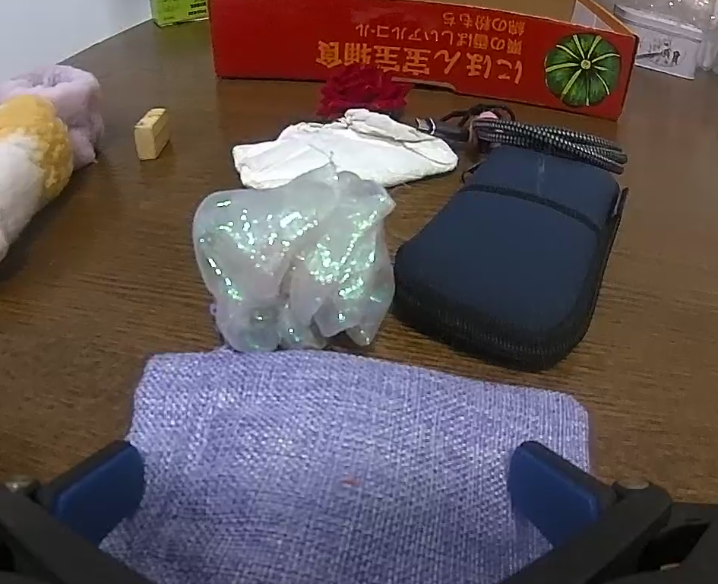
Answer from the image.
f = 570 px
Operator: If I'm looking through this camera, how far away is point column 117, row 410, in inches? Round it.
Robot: About 7 inches
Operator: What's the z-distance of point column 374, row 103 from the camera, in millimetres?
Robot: About 329 millimetres
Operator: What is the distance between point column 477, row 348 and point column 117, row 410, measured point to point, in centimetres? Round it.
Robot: About 12 centimetres
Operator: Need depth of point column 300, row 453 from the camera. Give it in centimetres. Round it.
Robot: About 15 centimetres
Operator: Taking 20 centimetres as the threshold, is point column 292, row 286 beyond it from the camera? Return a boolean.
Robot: False
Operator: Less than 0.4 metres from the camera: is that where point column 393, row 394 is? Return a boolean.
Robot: True
